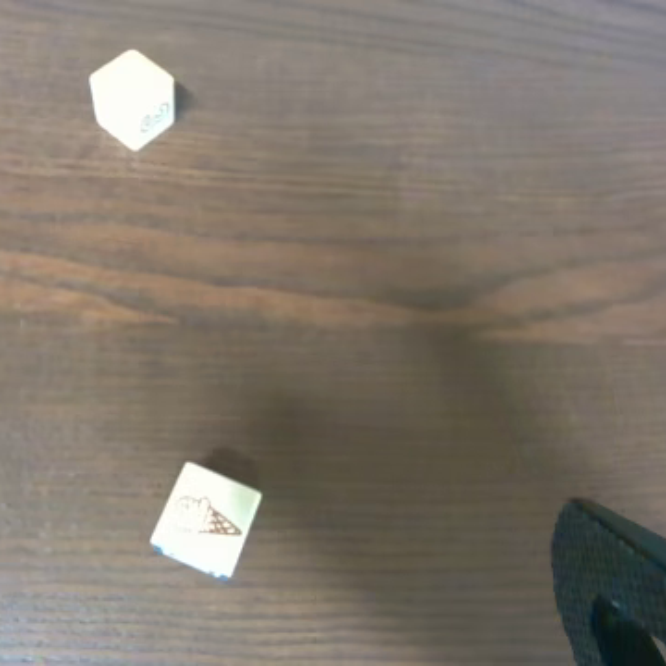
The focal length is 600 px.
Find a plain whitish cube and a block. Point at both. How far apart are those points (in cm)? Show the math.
Plain whitish cube: pixel (132, 84), depth ≈ 28.9 cm
Block: pixel (209, 511), depth ≈ 20.9 cm
Offset in the image plane ≈ 18.7 cm
Depth offset = 28.9 - 20.9 = 8.0 cm
Total distance = √(offset in the image plane² + depth offset²) = √(18.7² + 8.0²) = 20.3 cm
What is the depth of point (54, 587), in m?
0.221
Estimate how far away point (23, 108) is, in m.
0.315
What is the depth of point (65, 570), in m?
0.224
